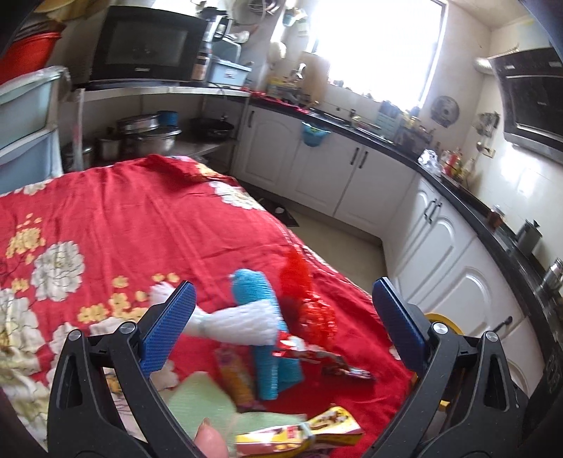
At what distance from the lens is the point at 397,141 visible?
157.3 centimetres

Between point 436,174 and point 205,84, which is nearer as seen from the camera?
point 205,84

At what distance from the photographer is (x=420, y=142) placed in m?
1.48

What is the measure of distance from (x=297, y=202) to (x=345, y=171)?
0.43 meters

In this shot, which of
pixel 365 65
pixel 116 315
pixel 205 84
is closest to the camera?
pixel 116 315

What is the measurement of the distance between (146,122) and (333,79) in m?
1.60

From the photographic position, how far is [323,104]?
1.70 meters

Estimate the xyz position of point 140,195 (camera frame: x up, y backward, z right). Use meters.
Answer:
(0.059, -0.375, -0.288)

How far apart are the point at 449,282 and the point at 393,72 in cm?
182.2

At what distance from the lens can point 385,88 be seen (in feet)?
4.92

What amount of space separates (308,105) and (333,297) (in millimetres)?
1498

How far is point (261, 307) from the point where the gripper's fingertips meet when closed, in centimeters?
8.1

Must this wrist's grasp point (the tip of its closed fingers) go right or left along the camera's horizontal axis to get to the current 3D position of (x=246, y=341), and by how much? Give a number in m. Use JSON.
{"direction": "left", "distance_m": 0.031}

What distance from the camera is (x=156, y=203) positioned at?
0.38m

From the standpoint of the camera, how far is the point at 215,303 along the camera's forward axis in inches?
10.14

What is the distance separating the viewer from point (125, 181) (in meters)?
0.38

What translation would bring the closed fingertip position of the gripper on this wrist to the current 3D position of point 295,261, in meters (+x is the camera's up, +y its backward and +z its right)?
(-0.013, -0.151, 0.019)

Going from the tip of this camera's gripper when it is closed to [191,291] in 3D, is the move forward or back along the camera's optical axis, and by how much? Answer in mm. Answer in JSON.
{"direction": "back", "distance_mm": 25}

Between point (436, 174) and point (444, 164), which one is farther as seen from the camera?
point (444, 164)

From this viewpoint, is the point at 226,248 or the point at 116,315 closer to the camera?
the point at 116,315

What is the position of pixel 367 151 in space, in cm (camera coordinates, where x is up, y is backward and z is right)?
(47.5, -128.7, 56.0)

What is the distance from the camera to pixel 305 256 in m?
0.40

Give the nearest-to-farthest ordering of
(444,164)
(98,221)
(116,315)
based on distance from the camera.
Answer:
(116,315), (98,221), (444,164)

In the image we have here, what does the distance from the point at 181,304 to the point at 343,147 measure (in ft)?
4.65

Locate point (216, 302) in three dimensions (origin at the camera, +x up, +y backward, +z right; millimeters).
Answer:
(-101, -260, -85)

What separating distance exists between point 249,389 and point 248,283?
122 mm

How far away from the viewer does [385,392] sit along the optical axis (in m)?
0.20
